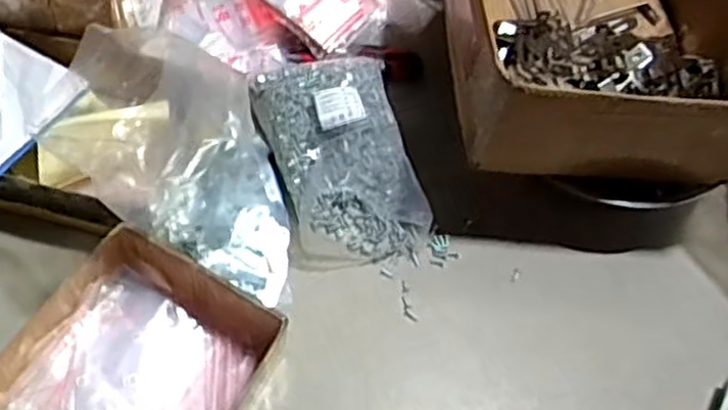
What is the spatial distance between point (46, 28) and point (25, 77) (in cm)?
7.2

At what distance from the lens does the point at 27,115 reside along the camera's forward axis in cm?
66.6

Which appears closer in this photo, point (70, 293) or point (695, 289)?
point (70, 293)

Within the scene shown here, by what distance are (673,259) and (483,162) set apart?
21.6 cm

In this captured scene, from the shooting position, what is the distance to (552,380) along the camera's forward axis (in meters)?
0.693

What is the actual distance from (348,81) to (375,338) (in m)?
0.253

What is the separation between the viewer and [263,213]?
0.718m

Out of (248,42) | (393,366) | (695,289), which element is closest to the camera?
(393,366)

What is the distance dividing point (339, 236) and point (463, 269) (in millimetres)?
120

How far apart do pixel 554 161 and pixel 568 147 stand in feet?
0.062

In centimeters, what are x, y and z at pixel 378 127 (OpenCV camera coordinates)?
(1.3, -7.7, 74.9)

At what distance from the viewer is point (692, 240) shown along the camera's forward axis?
0.798 m

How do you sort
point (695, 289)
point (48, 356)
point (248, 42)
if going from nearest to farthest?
point (48, 356) → point (695, 289) → point (248, 42)

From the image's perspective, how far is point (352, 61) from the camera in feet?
2.602

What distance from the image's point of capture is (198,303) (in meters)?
0.658

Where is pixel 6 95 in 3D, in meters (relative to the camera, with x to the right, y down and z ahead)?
(-0.341, -0.103, 0.677)

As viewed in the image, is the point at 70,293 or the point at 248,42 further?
the point at 248,42

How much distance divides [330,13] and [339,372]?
0.401m

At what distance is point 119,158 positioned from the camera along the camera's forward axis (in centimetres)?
63.0

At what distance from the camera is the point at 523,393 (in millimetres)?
687

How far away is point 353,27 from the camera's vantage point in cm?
85.3

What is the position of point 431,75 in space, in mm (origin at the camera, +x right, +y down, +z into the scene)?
(72, -143, 836)
